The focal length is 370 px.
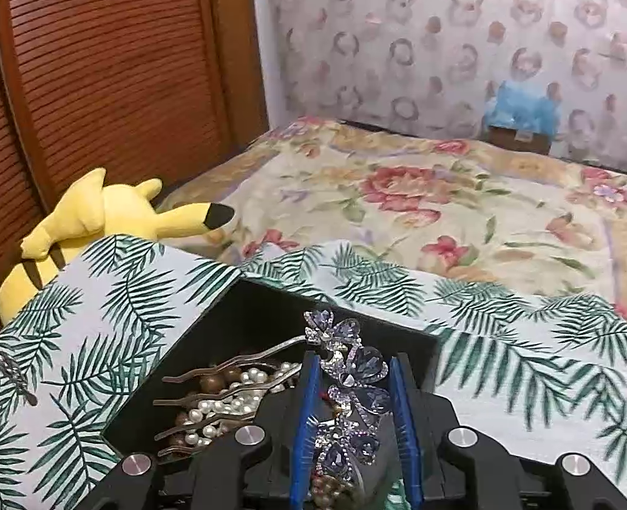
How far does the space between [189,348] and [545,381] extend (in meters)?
0.22

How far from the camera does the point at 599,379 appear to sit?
0.18m

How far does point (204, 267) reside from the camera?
1.101 feet

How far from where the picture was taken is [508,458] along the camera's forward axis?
0.06 metres

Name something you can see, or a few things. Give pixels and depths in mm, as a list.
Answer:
- palm-leaf cloth (570, 368): 193 mm

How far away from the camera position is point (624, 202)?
83.3 centimetres

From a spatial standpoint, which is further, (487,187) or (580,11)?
(580,11)

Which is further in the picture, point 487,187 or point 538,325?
point 487,187

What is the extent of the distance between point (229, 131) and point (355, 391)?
135.1 cm

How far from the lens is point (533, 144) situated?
4.716ft

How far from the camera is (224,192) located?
3.246 ft

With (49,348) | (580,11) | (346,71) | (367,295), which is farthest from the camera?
(346,71)

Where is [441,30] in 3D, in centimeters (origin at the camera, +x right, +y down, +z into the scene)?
(60.3, -113.7, 154.7)

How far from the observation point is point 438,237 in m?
0.80

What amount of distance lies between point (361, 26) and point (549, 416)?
2035 mm

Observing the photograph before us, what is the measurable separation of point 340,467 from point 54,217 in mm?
696

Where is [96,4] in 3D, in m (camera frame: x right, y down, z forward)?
(-0.597, -0.663, 0.701)

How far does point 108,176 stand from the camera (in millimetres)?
930
